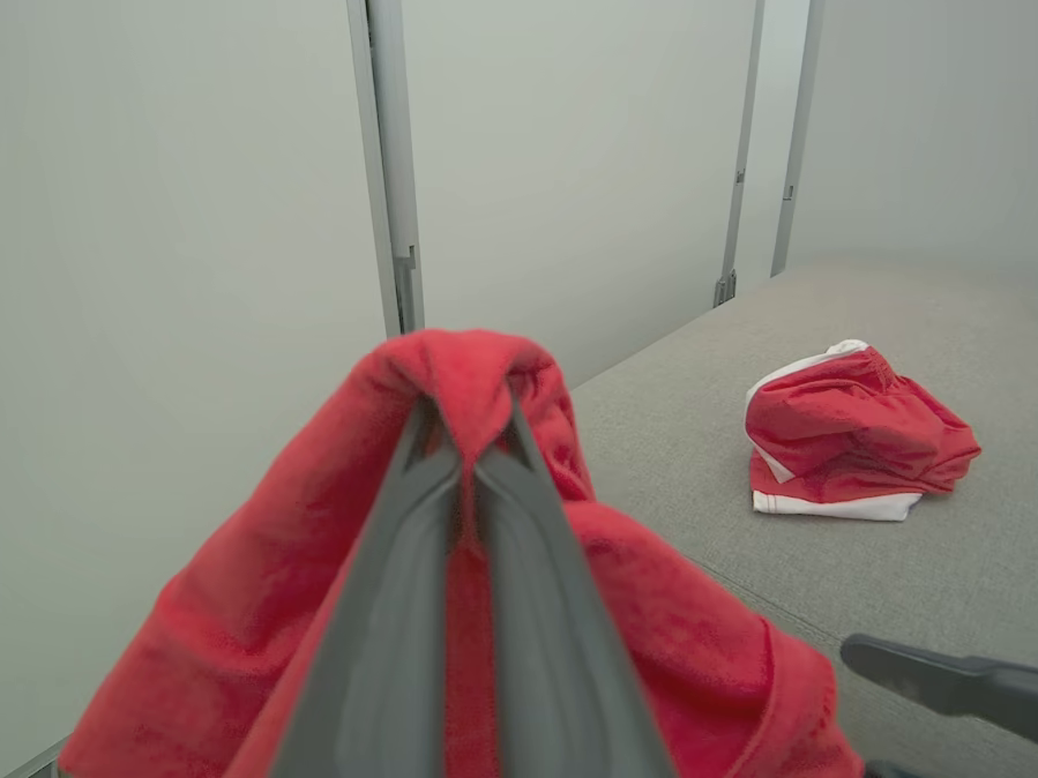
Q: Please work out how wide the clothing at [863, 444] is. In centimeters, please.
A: 18.4
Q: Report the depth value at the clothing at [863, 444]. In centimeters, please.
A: 45.7
